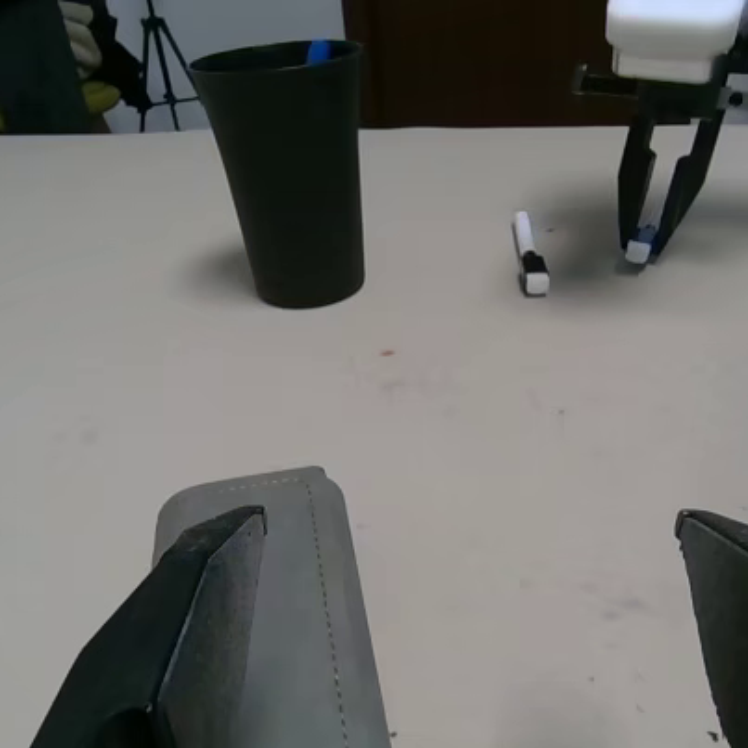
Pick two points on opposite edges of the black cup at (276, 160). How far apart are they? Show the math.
Physical size ≈ 13.3 cm
Edge pixels: (276, 45), (278, 305)
Size in pixels = √((278 − 276)² + (305 − 45)²) = 260 px
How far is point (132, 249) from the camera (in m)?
0.483
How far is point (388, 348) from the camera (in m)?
0.345
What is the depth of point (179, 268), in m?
0.449
